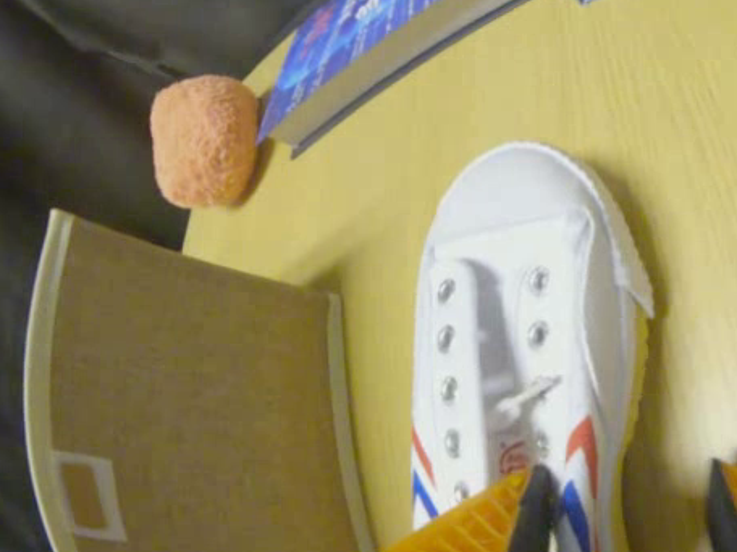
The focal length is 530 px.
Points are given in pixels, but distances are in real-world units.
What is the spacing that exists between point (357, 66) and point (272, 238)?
172mm

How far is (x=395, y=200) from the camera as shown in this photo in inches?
12.32

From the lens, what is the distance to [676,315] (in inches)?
6.22

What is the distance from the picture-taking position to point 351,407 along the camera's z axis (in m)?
0.295

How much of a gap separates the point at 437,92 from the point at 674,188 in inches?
7.28

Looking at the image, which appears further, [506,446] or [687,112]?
[687,112]

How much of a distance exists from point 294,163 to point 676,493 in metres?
0.404

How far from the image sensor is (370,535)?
25.7 cm

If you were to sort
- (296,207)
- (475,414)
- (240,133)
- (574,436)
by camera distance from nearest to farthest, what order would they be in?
(574,436), (475,414), (296,207), (240,133)

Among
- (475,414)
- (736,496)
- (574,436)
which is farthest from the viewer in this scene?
(475,414)

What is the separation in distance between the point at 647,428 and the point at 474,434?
6.4cm

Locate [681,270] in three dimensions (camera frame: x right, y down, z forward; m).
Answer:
(0.107, -0.002, 0.160)

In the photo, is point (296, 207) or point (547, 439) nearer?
point (547, 439)

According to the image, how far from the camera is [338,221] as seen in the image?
361mm

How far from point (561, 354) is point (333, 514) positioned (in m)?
0.173

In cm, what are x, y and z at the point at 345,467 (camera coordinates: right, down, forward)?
(-2.1, 11.3, 27.1)

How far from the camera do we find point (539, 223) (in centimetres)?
17.0

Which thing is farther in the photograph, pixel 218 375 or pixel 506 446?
pixel 218 375

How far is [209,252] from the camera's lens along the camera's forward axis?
1.946ft

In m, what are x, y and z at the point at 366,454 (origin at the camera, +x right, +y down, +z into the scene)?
(-0.009, 0.108, 0.277)

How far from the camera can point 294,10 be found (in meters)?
0.725

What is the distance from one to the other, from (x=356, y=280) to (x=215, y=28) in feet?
2.194

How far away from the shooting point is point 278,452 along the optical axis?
0.251m
